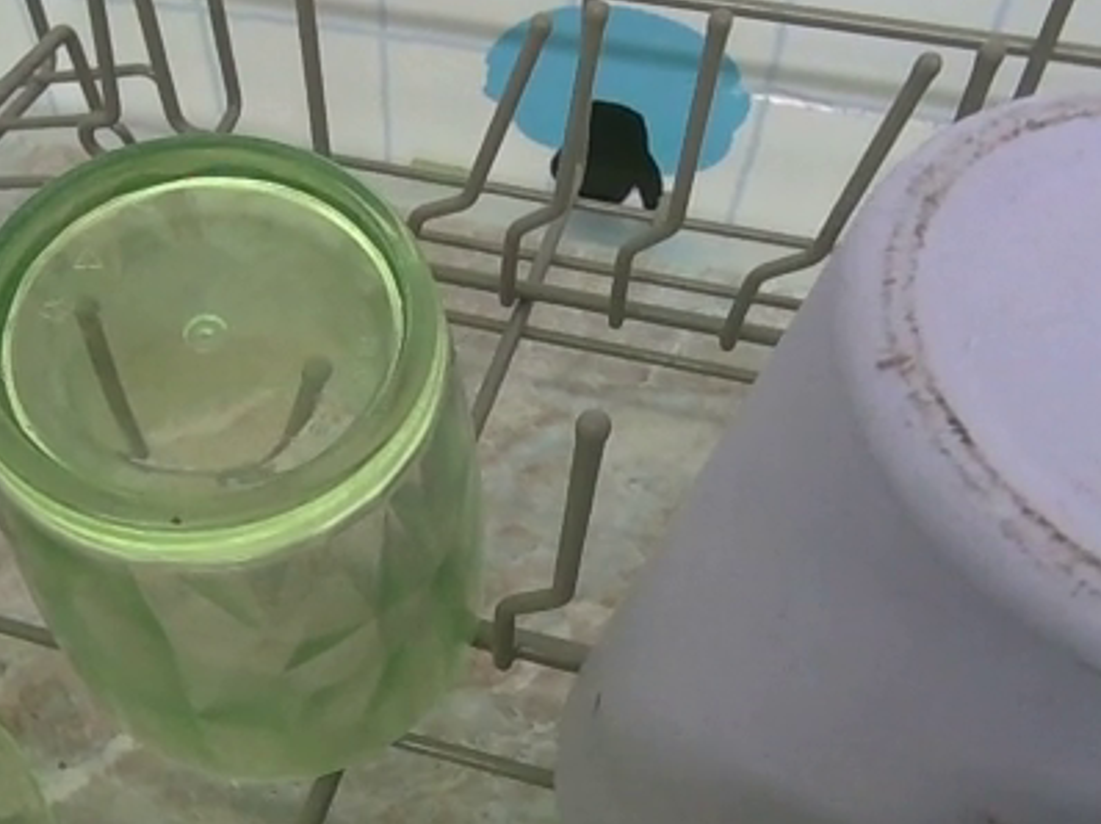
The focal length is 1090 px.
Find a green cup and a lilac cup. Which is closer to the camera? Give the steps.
Green cup: at (228, 460), depth ~ 13.8 cm
Lilac cup: at (975, 570), depth ~ 7.6 cm
Comparison: 7.6 < 13.8
Answer: lilac cup
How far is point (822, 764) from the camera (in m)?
0.102
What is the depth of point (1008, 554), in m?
0.074
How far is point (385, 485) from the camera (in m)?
0.137
